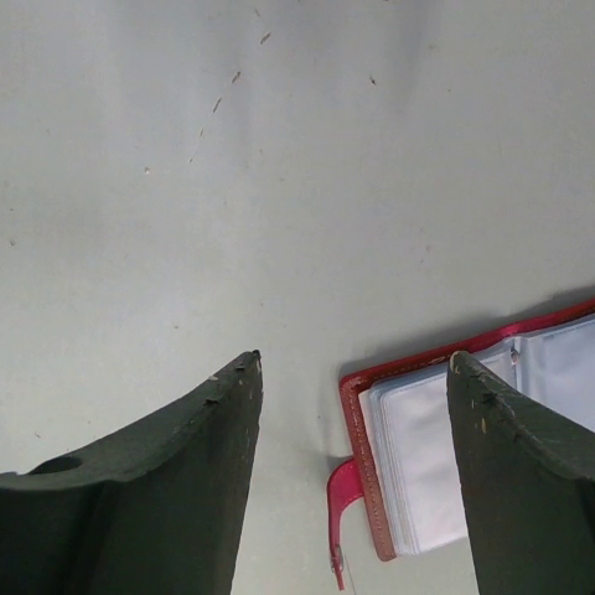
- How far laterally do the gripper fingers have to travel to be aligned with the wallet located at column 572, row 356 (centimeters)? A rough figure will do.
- right: 10 cm
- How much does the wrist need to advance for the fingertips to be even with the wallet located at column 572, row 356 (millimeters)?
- 55 mm
